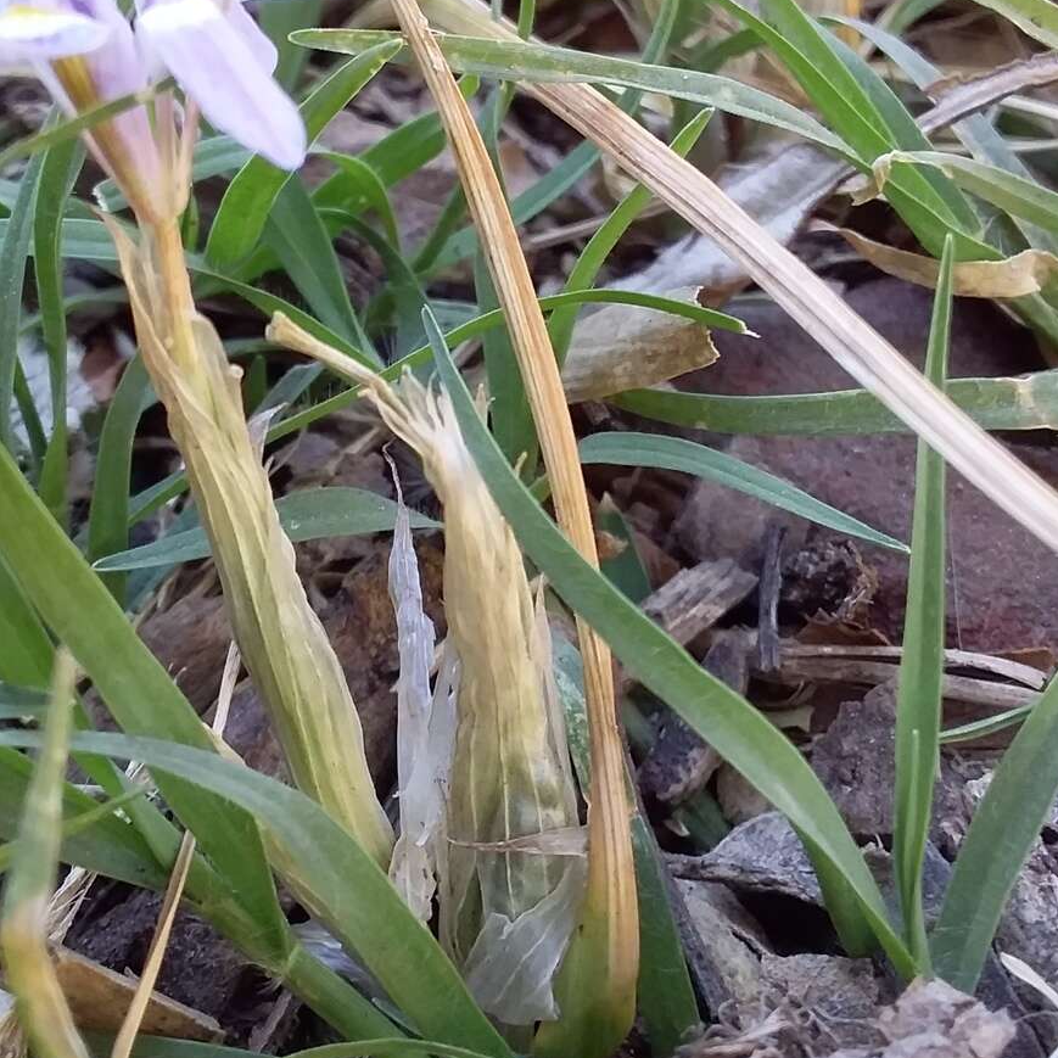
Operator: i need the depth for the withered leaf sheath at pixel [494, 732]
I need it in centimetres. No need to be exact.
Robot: 11 cm
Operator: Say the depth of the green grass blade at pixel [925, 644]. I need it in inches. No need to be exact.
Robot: 4 in
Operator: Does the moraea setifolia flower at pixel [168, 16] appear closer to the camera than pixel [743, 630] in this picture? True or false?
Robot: true
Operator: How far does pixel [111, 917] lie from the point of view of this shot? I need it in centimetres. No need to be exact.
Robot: 13 cm
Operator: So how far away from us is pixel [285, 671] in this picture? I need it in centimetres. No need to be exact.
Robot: 11 cm
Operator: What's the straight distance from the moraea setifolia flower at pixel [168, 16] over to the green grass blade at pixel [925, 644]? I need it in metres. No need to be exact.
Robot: 0.05 m
